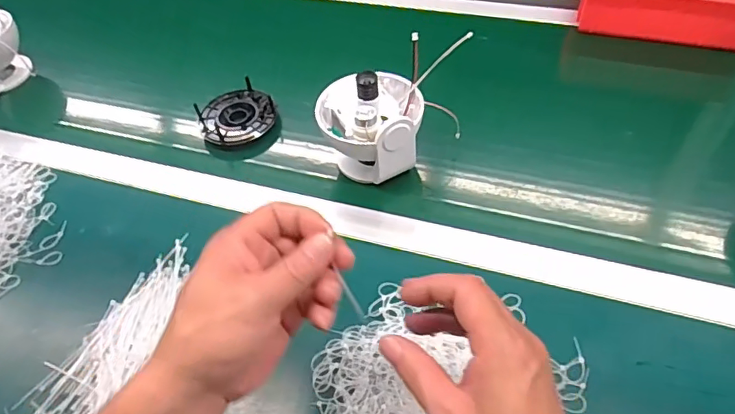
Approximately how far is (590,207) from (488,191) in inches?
4.19

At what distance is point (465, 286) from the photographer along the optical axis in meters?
0.292

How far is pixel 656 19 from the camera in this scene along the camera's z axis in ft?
2.226

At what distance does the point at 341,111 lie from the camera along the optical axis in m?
0.575

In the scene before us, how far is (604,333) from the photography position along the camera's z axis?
0.447 metres

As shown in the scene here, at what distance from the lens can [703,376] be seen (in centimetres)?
42.5

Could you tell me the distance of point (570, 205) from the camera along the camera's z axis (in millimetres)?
548

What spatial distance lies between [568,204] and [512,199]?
58 millimetres

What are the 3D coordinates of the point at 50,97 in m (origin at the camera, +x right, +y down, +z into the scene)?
(-0.497, -0.172, 0.810)

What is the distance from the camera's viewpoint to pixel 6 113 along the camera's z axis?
0.775m

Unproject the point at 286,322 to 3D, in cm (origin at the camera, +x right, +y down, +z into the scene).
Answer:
(-5.3, 7.5, 33.9)

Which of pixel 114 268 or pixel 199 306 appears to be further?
pixel 114 268

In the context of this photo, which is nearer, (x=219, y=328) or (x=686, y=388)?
(x=219, y=328)

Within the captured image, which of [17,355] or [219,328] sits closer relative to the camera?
[219,328]

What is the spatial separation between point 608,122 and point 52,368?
2.910 ft

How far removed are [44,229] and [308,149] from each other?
0.314m

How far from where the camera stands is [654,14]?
2.222 ft

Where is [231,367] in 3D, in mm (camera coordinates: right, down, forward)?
(-78, 92, 295)

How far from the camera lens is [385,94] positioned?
579mm

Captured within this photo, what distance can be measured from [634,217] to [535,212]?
9.8 cm

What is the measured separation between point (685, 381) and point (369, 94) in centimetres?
38.5

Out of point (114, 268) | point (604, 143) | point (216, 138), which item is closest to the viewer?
point (114, 268)

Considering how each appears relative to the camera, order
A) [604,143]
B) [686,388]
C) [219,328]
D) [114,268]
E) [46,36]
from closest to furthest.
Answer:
[219,328] < [686,388] < [114,268] < [46,36] < [604,143]
